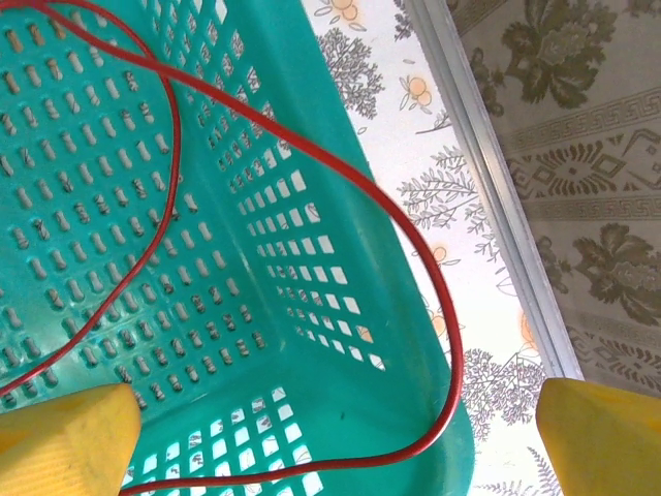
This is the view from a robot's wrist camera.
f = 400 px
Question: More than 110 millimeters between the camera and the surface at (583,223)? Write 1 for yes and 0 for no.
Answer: 1

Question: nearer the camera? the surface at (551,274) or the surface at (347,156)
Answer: the surface at (347,156)

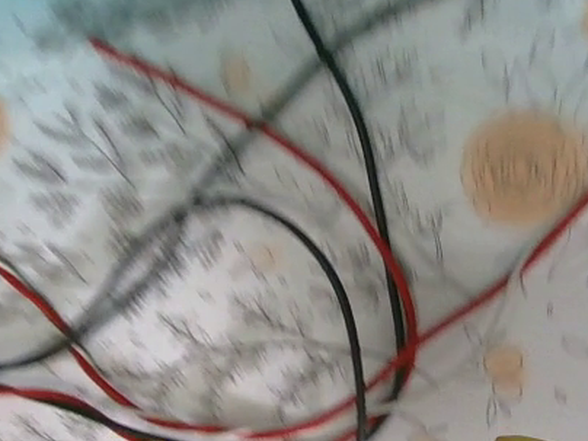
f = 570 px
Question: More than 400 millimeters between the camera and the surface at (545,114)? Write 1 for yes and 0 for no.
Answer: 0

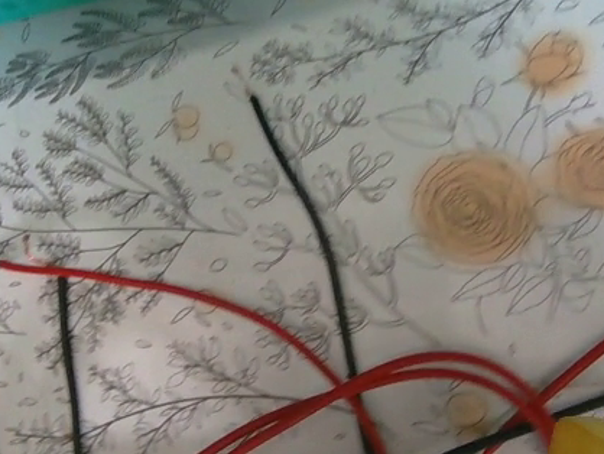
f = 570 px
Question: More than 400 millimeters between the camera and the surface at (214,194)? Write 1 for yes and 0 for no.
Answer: 0

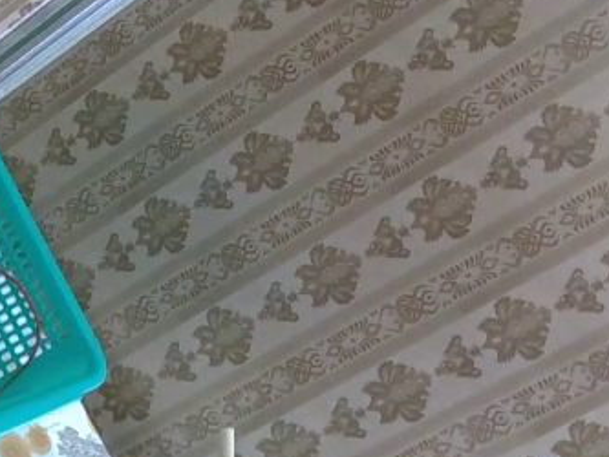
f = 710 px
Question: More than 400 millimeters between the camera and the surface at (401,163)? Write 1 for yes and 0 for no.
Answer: 1

